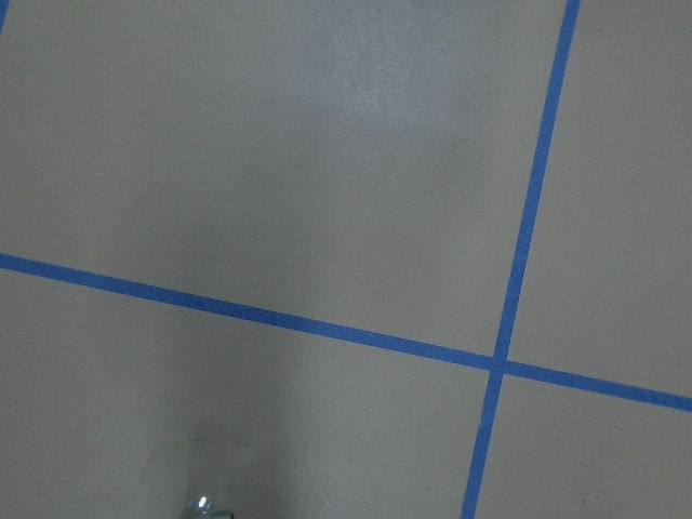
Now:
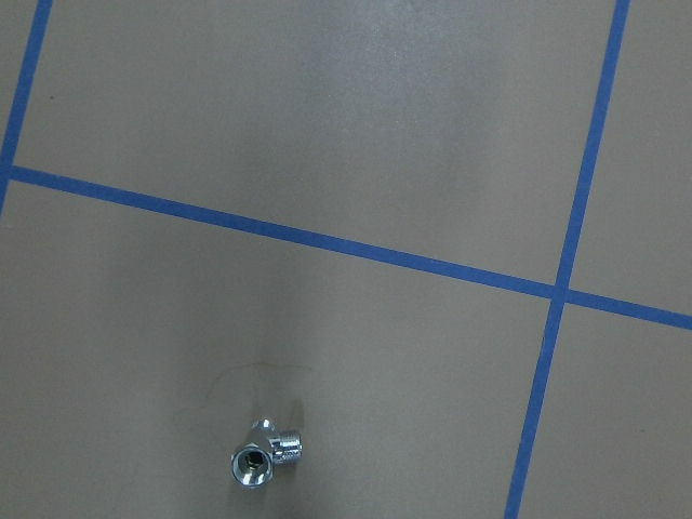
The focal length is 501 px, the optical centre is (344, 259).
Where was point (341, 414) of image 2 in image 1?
[278, 491]
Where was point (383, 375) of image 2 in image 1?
[322, 450]
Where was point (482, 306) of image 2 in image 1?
[422, 378]
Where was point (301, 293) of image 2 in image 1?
[238, 367]
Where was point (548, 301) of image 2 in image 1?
[487, 372]
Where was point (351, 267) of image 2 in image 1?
[290, 340]
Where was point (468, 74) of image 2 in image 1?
[407, 147]
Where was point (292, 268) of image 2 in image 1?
[230, 342]
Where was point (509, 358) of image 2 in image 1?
[449, 430]
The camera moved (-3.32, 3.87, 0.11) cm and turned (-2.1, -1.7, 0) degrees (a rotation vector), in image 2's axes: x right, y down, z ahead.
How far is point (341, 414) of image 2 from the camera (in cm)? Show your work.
Match in image 1: (278, 491)
Lens distortion: small
Without the rotation = (278, 491) rotated by (2.1, 1.7, 0) degrees = (294, 468)
Parallax in y = 468 − 414 = 54 px
Pixels from centre = 468 − 259 = 209 px
Depth = (focal length × move down − pixels from centre × move ahead) / parallax = (501 × 3.87 − 209 × 0.11) / 54 = (1938.87 − 22.99) / 54 = 1915.88 / 54 = 35.5 cm
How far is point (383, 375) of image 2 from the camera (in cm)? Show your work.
Match in image 1: (322, 450)
Lens distortion: small
Without the rotation = (322, 450) rotated by (2.1, 1.7, 0) degrees = (337, 429)
Parallax in y = 429 − 375 = 54 px
Pixels from centre = 429 − 259 = 170 px
Depth = (focal length × move down − pixels from centre × move ahead) / parallax = (501 × 3.87 − 170 × 0.11) / 54 = (1938.87 − 18.7) / 54 = 1920.17 / 54 = 35.6 cm
